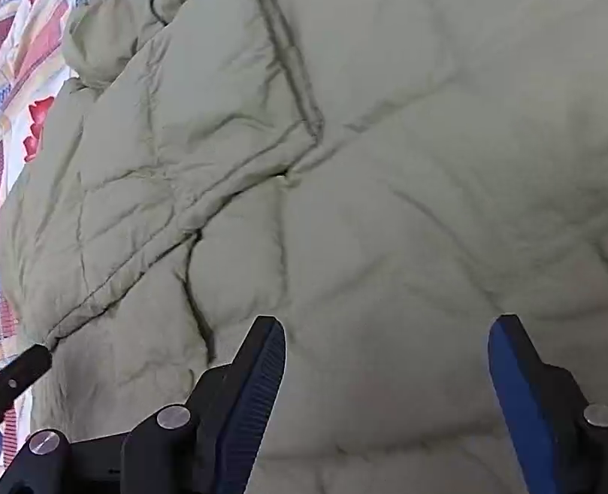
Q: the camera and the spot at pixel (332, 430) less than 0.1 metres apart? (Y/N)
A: N
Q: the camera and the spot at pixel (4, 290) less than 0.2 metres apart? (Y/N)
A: N
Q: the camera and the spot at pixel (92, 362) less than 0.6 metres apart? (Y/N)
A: Y
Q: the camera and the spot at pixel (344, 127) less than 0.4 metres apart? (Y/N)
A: Y
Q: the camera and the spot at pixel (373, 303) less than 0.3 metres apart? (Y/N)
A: Y
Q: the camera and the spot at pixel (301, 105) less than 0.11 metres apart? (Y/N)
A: N
